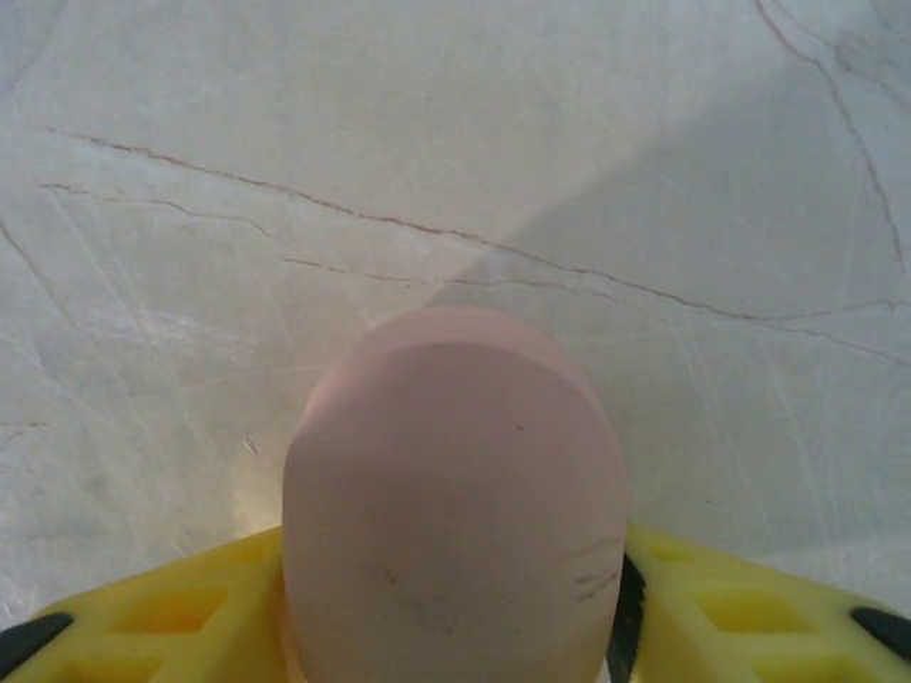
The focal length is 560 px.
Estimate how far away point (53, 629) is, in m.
0.061
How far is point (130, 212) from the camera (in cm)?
7.7
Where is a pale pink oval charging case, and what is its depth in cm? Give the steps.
Location: (456, 498)
Endpoints: (282, 495), (627, 495)
Size in the image = 627 − 282 = 345 px
Real size ≈ 4.0 cm
Depth = focal length × real size ÷ size in the image = 560 × 4.0 ÷ 345 = 6.5 cm
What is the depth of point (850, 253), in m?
0.077
